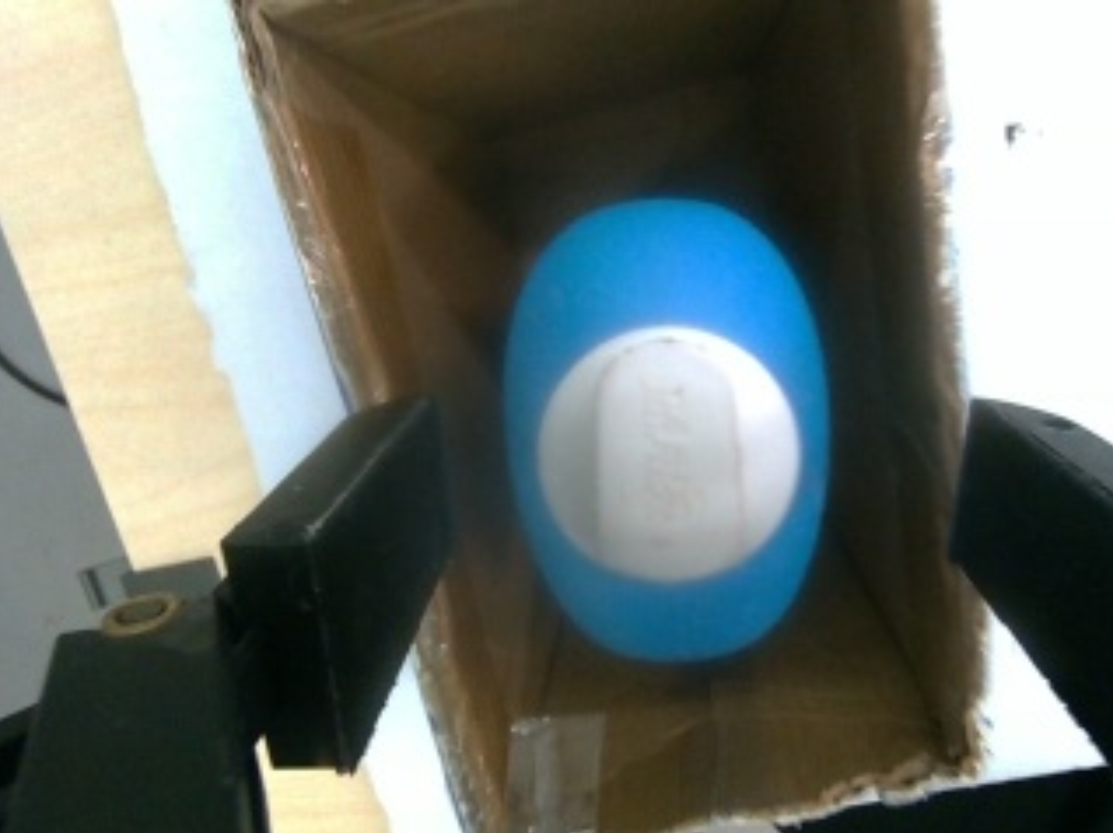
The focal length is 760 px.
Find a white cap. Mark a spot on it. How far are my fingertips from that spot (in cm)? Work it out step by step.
Where the fingertips would meet: pixel (691, 471), depth ≈ 11.4 cm
White cap: pixel (670, 446), depth ≈ 9.0 cm
Ahead = object depth − fingertip depth = 9.0 − 11.4 = -2.4 cm
Right of the fingertips ≈ -0.4 cm
Down from the fingertips ≈ -0.4 cm
Distance = √(ahead² + right² + down²) = √((-2.4)² + (-0.4)² + (-0.4)²) = 2.5 cm
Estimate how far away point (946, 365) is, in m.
0.120
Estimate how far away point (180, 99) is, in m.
0.280
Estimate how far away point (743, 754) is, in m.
0.156
